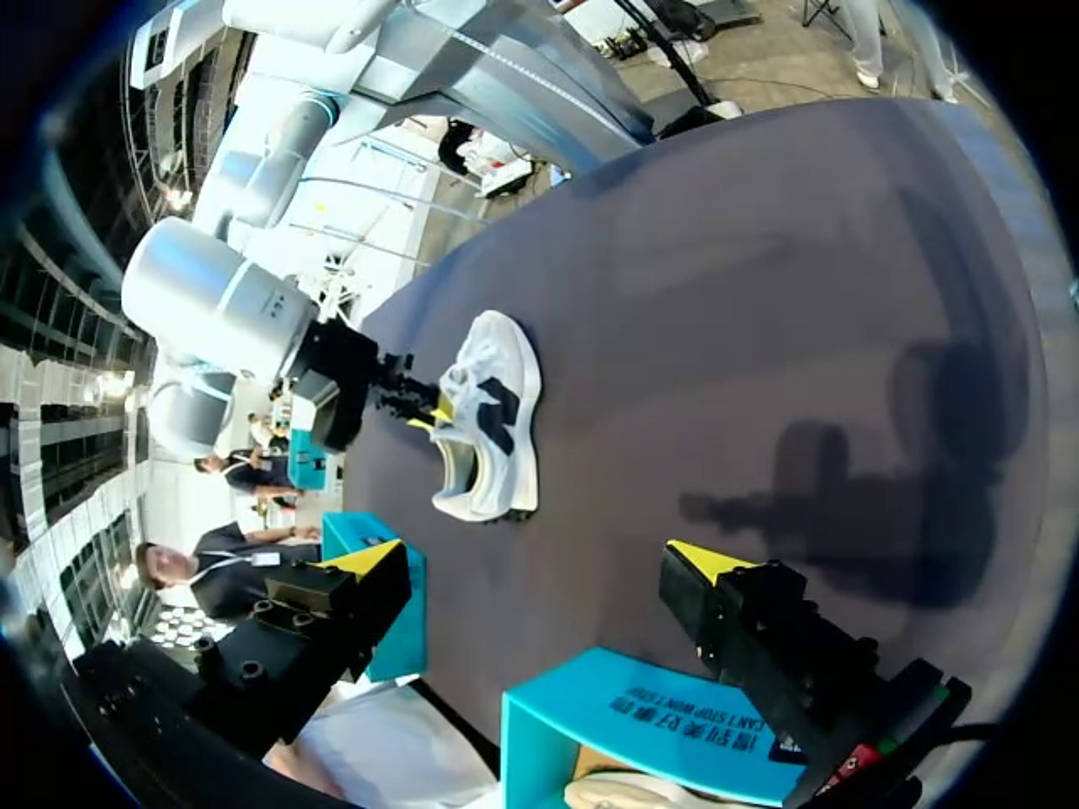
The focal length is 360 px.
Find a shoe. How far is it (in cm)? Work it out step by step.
Position in the image: (493, 386)
Edge pixels: (482, 522), (488, 313)
Apparent size = √((488 - 482)² + (522 - 313)²) = 209 px
Actual size ≈ 27.2 cm
Distance = focal length · actual size / apparent size = 360 · 27.2 / 209 = 46.9 cm
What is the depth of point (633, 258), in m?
0.386
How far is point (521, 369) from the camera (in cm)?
44.4
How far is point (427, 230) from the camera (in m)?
2.850
